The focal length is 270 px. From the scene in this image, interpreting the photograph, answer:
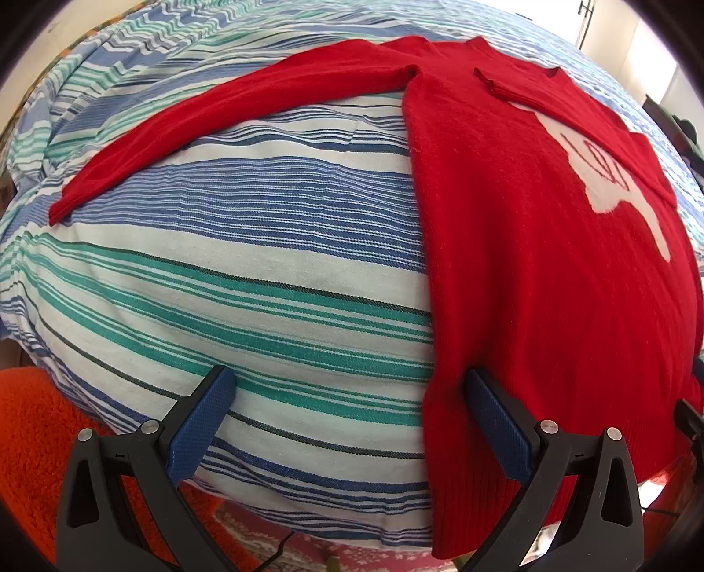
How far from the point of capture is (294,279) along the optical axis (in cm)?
10.0

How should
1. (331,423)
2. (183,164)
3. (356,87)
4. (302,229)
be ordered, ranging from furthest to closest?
1. (356,87)
2. (183,164)
3. (302,229)
4. (331,423)

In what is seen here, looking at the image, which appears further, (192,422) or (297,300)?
(297,300)

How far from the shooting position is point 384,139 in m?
0.132

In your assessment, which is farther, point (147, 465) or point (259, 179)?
point (259, 179)

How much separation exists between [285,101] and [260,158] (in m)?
0.063

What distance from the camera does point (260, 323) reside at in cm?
9.5

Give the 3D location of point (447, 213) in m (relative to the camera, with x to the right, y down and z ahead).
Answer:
(0.041, -0.032, 0.105)

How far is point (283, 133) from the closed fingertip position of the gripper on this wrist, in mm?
132

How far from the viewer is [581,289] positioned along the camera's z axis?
9.0cm

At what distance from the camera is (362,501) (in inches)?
3.06

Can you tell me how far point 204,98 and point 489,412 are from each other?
0.276 m

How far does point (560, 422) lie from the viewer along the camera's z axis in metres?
0.080

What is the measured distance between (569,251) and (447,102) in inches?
4.86

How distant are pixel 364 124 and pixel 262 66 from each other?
17.9cm

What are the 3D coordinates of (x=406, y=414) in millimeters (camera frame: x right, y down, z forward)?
(20, 42, 86)

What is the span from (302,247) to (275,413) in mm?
63

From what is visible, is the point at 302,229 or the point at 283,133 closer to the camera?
the point at 302,229

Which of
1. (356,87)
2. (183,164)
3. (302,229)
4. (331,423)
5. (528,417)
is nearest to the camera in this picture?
(528,417)

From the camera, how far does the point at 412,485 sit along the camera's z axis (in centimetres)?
8.0

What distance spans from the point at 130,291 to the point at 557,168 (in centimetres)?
24.2

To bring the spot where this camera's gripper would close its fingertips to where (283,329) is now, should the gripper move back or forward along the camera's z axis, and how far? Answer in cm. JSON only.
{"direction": "back", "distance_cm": 3.6}

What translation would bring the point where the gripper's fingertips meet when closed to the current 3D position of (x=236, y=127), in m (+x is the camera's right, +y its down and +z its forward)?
(-0.073, -0.141, 0.013)

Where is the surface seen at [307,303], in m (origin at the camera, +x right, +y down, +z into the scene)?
(-0.015, 0.004, 0.097)

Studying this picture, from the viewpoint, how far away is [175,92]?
195 mm

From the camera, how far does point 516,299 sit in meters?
0.090

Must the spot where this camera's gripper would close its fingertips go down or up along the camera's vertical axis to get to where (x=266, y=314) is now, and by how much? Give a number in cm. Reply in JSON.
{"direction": "up", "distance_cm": 2.6}
